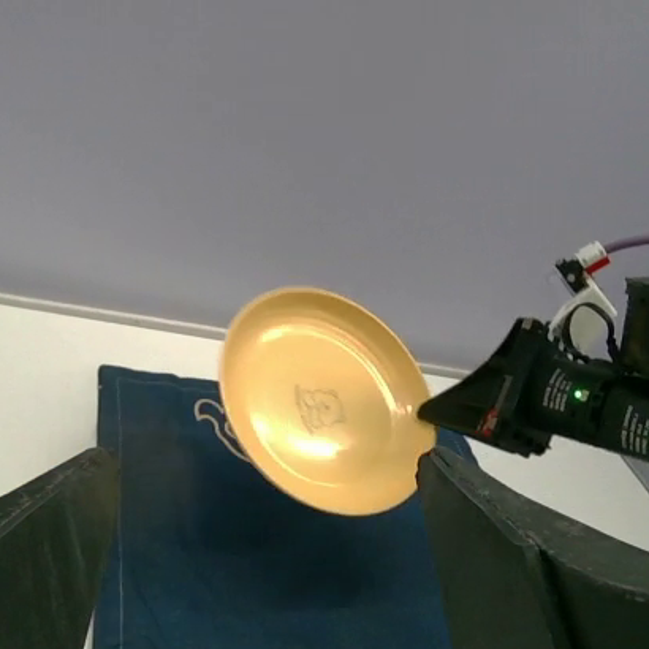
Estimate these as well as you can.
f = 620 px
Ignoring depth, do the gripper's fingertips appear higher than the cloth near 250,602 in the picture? yes
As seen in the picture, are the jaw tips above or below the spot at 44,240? below
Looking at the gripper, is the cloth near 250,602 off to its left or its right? left
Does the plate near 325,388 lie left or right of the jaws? right
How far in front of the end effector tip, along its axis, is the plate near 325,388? around 24cm
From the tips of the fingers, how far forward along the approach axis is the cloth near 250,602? around 10cm
